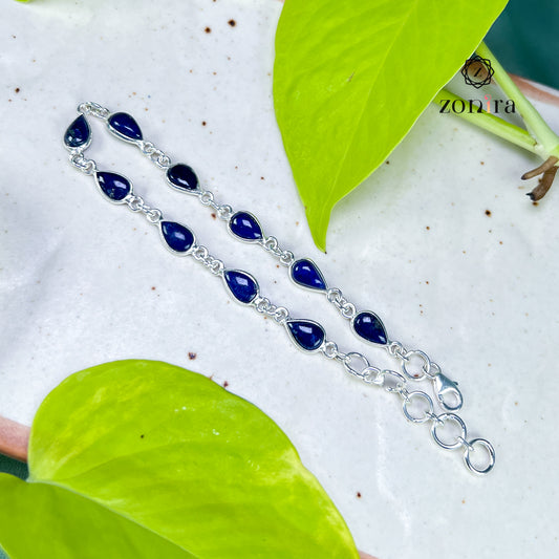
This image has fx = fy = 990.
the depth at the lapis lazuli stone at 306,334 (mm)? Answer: 193 mm.
